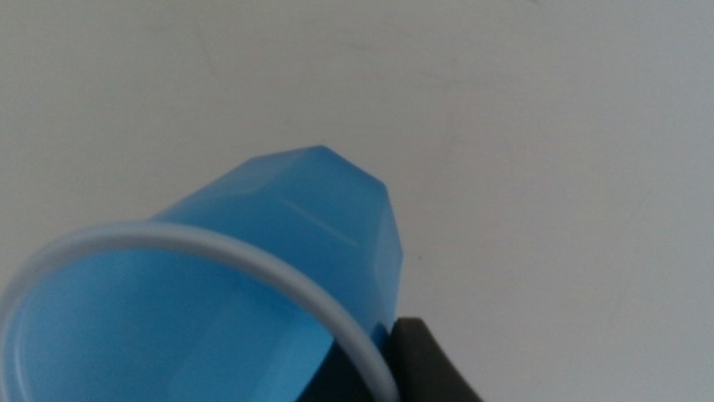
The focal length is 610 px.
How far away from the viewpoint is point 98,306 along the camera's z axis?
15.3 centimetres

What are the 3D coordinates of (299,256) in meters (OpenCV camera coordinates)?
(-0.018, 0.017, 0.190)

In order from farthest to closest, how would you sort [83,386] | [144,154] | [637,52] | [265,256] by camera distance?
[144,154] > [637,52] > [265,256] > [83,386]

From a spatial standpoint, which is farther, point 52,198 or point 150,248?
point 52,198

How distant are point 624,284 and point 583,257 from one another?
0.067ft

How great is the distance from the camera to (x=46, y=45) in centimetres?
26.8

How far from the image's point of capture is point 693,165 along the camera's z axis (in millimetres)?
253

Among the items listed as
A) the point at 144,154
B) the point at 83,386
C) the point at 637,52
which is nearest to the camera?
the point at 83,386

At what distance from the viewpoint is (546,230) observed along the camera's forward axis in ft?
0.859

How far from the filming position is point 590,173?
0.257 metres

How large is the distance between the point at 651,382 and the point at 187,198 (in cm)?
21.5

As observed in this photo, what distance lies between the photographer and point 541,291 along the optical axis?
0.266m

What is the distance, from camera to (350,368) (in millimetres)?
93

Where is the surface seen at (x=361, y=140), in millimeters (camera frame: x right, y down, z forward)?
(2, -26, 261)

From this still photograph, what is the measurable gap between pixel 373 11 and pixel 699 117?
13.8cm

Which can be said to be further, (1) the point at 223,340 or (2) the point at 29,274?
(2) the point at 29,274

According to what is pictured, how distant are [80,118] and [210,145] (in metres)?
0.060

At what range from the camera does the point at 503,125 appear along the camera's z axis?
0.844 ft

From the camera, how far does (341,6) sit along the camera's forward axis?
0.254 m

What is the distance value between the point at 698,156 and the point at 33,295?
260mm

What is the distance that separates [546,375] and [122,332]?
193mm

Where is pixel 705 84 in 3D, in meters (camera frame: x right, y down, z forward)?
(0.139, -0.047, 0.248)
